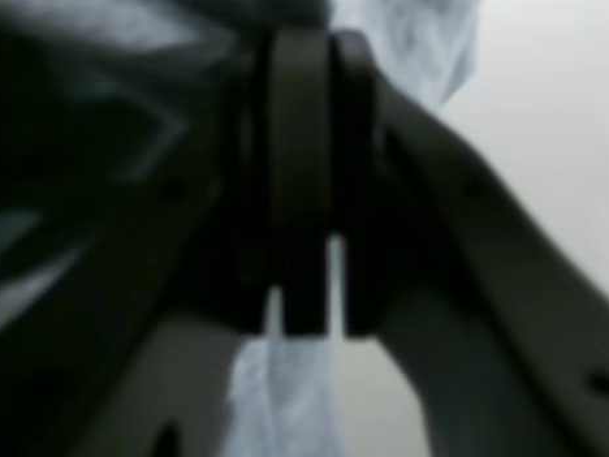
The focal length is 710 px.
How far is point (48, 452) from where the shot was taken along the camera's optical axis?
0.05m

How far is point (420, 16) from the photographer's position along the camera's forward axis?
19.9cm

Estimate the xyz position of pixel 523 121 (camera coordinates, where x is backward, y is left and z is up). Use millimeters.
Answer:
(-250, -79, 38)

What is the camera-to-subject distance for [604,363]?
0.198 feet

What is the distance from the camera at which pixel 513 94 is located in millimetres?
245

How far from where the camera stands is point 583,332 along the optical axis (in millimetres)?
64

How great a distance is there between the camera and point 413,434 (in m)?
0.27

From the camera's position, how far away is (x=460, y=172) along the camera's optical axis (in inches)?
3.39

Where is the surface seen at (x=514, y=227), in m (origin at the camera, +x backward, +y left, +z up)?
(-0.077, -0.023, 0.000)

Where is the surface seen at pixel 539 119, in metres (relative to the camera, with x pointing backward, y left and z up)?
(-0.253, -0.085, 0.040)

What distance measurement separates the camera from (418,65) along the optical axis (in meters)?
0.20

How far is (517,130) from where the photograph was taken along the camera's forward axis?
0.25 meters

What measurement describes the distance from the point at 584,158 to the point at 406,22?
10.9 centimetres
